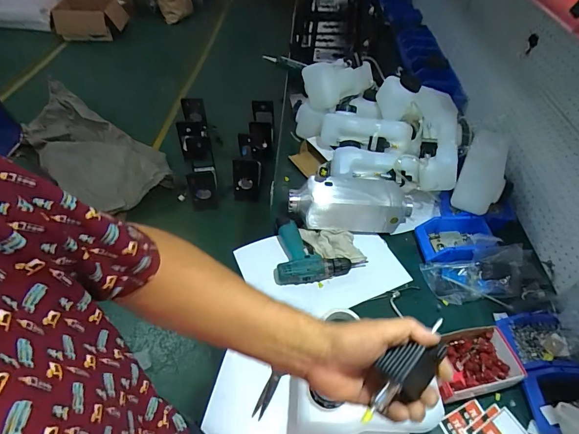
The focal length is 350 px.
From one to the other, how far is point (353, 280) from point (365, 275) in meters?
0.03

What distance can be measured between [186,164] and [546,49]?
69.49 inches

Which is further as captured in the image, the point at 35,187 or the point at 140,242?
the point at 140,242

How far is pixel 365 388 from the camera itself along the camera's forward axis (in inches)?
14.38

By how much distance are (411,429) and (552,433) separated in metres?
0.28

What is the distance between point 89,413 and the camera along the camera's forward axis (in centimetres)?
25.0

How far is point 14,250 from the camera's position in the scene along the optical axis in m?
0.23

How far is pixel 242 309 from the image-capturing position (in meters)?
0.36

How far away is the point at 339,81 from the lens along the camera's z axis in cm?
114.5

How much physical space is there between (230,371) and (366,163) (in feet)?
2.13

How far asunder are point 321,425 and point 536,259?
0.71 metres

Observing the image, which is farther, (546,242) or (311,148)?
(311,148)

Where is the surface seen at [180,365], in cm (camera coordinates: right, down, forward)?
(-44.2, 60.7, 145.6)

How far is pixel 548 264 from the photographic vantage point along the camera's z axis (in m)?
0.87

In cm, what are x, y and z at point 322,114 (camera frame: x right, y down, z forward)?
(11.1, -33.4, 113.6)

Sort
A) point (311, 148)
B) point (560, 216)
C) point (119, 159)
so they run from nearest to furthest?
point (560, 216)
point (311, 148)
point (119, 159)

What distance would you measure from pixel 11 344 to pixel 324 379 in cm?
25.4

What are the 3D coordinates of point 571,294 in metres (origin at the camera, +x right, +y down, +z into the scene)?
(0.675, 0.187, 0.802)

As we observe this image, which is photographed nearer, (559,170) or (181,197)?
(559,170)

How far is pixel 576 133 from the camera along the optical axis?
84.0 cm

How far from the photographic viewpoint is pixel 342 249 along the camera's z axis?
0.91 metres

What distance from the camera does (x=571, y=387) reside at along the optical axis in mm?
720

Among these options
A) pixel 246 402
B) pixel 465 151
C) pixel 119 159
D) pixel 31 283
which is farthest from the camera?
pixel 119 159
